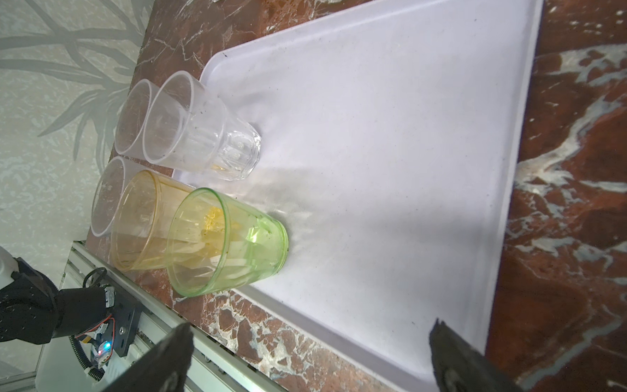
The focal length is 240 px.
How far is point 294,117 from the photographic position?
0.254m

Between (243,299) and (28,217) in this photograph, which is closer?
(243,299)

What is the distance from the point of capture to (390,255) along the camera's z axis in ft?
0.568

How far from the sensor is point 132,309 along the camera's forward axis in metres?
0.336

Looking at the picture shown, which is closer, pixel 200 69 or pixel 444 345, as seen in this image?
pixel 444 345

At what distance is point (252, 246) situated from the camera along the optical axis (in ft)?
0.573

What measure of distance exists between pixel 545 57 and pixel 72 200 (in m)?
0.855

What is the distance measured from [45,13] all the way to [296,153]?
0.723 meters

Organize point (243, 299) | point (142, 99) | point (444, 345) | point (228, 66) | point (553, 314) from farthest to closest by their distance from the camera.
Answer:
point (228, 66) > point (142, 99) > point (243, 299) > point (553, 314) > point (444, 345)

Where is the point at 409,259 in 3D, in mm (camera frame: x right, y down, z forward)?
(66, 42, 166)

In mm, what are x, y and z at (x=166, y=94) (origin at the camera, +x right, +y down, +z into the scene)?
(-149, -96, 241)

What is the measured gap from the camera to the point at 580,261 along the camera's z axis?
0.126 meters

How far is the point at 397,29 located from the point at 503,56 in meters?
0.086

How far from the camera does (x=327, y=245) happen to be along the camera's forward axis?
0.201 m

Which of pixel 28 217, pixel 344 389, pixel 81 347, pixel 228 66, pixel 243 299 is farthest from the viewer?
pixel 28 217

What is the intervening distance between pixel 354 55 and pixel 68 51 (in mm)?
721

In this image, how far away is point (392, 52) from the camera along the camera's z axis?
20.7 centimetres

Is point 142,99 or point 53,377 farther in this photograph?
point 53,377

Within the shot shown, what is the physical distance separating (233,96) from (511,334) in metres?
0.351

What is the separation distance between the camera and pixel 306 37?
267mm

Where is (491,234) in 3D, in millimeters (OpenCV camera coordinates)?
(103, 21, 141)

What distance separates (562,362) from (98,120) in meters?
0.873

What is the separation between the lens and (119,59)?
2.068 feet
